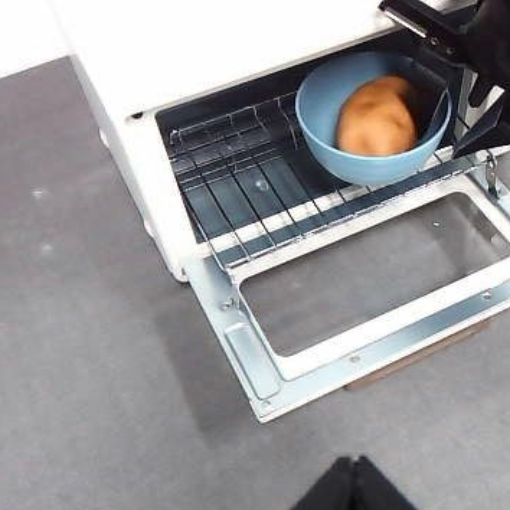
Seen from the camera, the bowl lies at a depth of 0.50 metres.
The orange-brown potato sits 0.51 metres from the camera.
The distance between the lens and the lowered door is 0.51 metres.
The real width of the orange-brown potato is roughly 0.06 metres.
